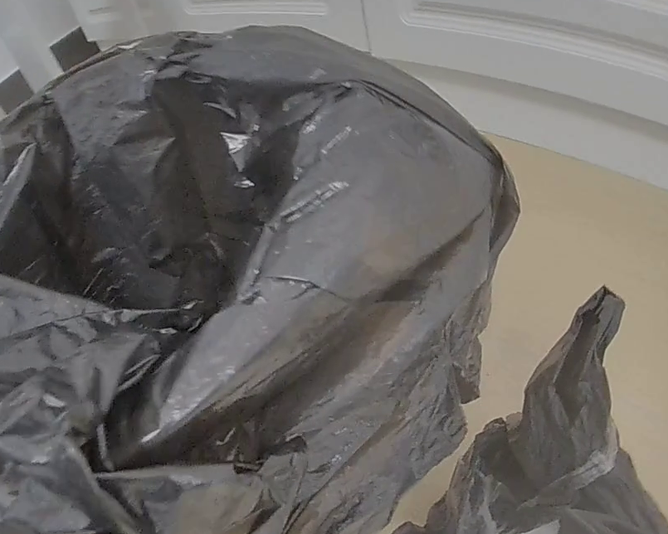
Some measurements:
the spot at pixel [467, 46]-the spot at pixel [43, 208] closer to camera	the spot at pixel [43, 208]
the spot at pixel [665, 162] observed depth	36.8 cm
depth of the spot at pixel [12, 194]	18.9 cm
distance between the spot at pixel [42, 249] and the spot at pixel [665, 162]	52.8 cm
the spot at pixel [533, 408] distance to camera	15.0 cm
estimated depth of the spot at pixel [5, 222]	18.6 cm
